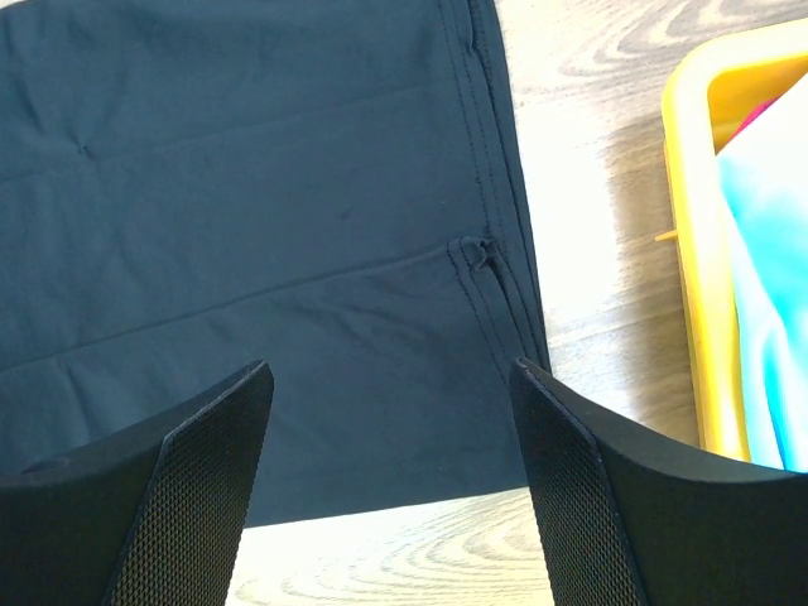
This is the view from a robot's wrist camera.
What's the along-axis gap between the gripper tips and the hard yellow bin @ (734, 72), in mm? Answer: 88
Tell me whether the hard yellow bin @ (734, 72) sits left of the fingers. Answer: no
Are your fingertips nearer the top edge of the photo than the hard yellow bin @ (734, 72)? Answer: no
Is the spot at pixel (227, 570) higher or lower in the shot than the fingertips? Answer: lower
